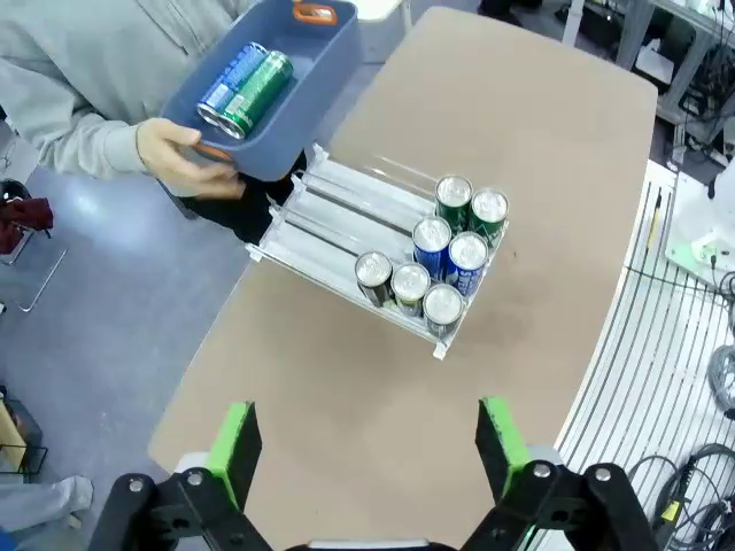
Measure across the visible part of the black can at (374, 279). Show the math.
Physical size ≈ 4.3 cm
Edges: (357, 279), (389, 279)
Size in the image = 389 − 357 = 32 px
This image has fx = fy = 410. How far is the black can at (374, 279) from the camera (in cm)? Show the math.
Depth = focal length × physical size / size in the image = 410 × 4.3 / 32 = 55.1 cm
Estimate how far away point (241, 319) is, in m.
0.695
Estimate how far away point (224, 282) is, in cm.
173.1
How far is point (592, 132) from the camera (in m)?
0.711
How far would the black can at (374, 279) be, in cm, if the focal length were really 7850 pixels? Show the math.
Depth = focal length × physical size / size in the image = 7850 × 4.3 / 32 = 1054.8 cm
